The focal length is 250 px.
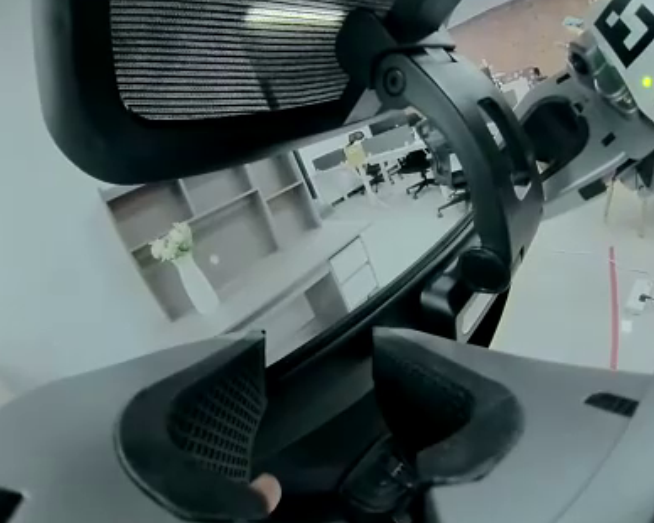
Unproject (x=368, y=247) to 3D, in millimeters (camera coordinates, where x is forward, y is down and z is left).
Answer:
(1212, -66, -198)

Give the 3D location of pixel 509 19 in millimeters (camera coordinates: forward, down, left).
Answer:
(2727, -4199, -3438)

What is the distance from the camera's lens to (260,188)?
123.7cm

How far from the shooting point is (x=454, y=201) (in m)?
2.558

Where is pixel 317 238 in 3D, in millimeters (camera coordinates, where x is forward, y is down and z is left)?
(1267, -112, 46)

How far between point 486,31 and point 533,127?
5886mm

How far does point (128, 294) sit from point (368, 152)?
10.981 feet

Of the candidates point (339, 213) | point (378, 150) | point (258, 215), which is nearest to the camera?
point (258, 215)

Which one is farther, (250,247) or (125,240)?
(250,247)

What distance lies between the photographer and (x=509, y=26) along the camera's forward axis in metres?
2.811

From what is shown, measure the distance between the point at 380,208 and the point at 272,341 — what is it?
274.4 cm

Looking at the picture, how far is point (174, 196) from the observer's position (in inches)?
37.50

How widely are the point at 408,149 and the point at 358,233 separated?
2301 mm

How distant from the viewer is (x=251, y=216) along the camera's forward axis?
1.228 metres

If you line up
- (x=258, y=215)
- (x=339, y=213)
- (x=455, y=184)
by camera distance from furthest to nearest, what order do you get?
1. (x=339, y=213)
2. (x=455, y=184)
3. (x=258, y=215)

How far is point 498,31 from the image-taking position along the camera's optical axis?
9.867 feet

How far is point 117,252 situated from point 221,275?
1.610ft

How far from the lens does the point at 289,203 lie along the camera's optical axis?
4.451 feet

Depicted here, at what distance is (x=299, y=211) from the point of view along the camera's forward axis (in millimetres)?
1403

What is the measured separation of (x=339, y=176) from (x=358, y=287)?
402.1 centimetres

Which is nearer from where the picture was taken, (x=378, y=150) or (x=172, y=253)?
(x=172, y=253)

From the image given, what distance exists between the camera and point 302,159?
14.656ft

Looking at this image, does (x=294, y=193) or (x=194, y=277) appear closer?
(x=194, y=277)
